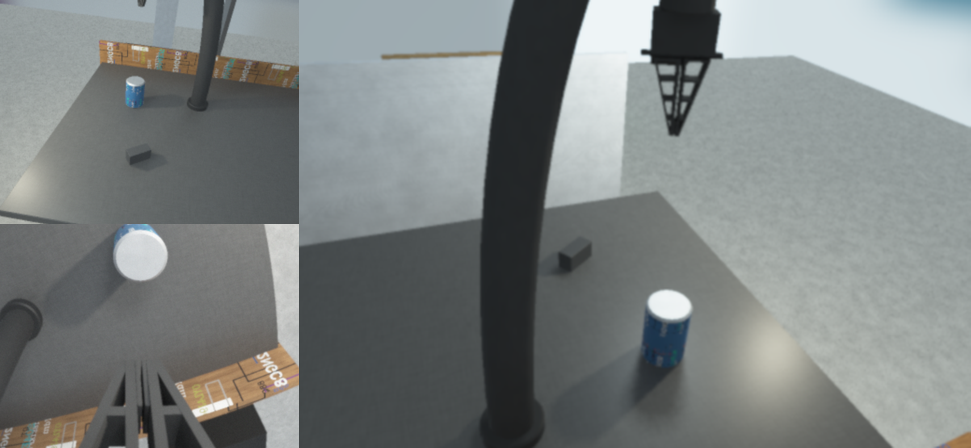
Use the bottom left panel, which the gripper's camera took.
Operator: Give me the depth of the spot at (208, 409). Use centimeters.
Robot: 52.6 cm from the camera.
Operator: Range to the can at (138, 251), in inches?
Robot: 13.5 in, roughly.
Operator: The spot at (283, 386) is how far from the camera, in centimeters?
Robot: The spot at (283, 386) sits about 50.6 cm away.
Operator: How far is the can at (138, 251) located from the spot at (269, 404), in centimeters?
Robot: Straight line: 208.3 cm.
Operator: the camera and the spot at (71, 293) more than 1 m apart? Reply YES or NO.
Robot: NO
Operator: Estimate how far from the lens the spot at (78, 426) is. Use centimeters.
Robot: Around 59.9 cm.
